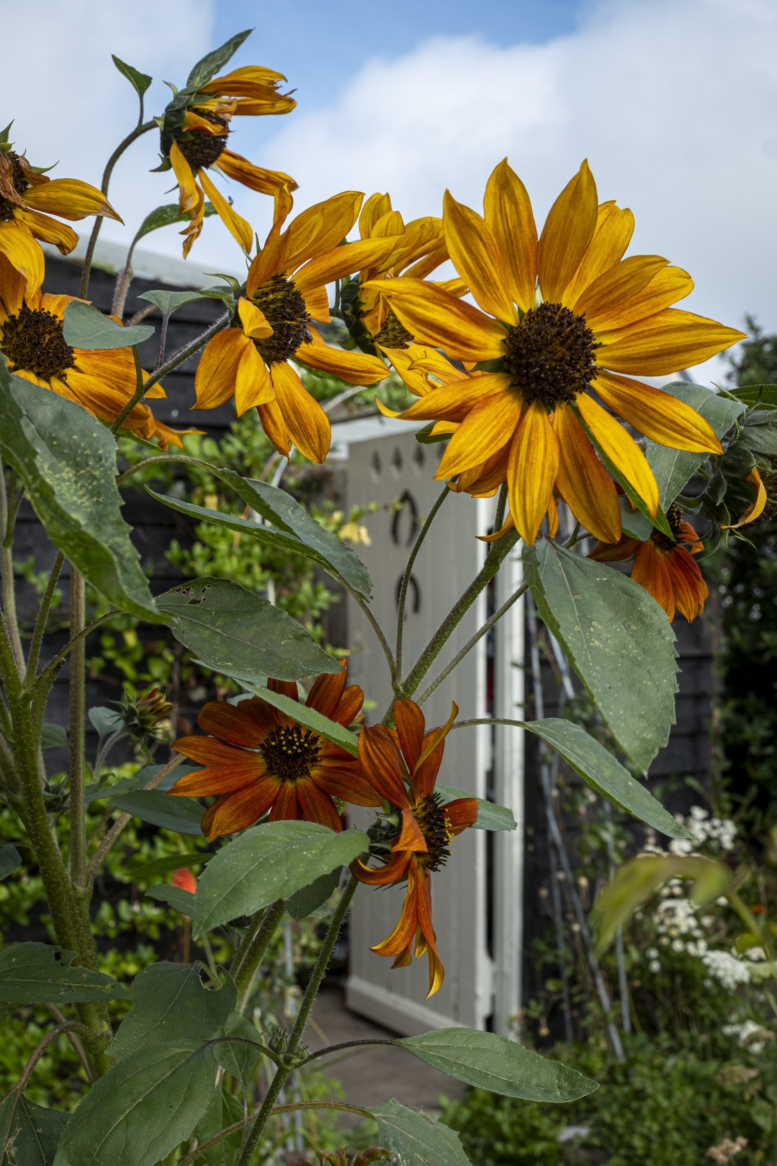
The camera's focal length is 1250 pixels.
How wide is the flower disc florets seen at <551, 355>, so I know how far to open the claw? 39mm.
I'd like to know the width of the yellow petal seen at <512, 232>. 19mm.
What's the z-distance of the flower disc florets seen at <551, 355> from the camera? 539mm.
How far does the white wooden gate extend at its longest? 1523mm.
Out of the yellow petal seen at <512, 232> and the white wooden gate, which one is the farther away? The white wooden gate.
